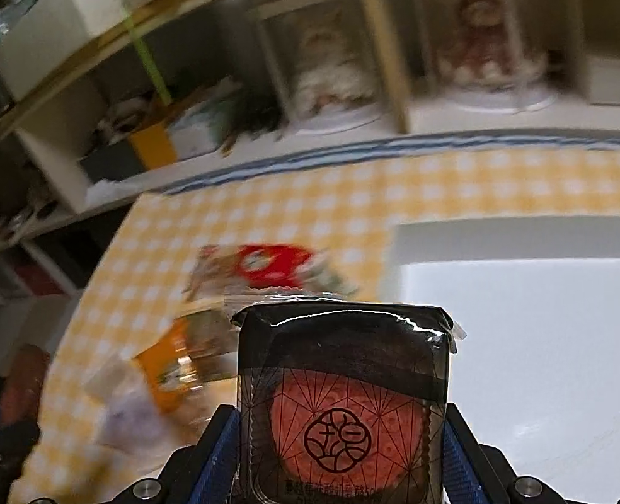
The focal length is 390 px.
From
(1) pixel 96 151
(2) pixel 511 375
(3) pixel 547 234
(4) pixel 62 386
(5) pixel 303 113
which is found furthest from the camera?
(1) pixel 96 151

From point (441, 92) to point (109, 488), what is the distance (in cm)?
65.1

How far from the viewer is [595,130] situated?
0.386 metres

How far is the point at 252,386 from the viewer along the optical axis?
9.4cm

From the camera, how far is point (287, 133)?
60.5 centimetres

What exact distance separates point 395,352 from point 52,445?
43.6cm

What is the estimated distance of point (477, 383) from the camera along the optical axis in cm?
25.6

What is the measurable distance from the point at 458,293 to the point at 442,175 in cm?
15.1

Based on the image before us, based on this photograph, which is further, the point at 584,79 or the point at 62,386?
the point at 584,79

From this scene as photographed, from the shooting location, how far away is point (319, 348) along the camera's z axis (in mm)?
96

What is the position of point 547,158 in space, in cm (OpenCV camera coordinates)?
(25.9, -11.4, 36.5)

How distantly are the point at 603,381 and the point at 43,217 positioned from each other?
115.0 cm

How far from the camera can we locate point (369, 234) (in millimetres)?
388

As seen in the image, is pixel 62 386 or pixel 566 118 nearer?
pixel 62 386

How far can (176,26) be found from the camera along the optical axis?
0.699m

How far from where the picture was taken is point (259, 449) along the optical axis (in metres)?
0.089

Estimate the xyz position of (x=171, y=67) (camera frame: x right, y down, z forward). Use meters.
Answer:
(-0.311, -0.422, 0.766)

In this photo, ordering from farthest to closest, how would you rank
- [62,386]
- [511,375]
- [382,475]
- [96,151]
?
1. [96,151]
2. [62,386]
3. [511,375]
4. [382,475]

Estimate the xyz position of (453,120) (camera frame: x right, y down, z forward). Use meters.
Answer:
(0.189, -0.183, 0.481)

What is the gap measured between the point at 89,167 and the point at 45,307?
61.6 centimetres

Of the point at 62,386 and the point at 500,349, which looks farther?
the point at 62,386

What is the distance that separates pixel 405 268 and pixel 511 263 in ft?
0.320

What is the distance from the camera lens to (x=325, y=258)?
1.203 ft
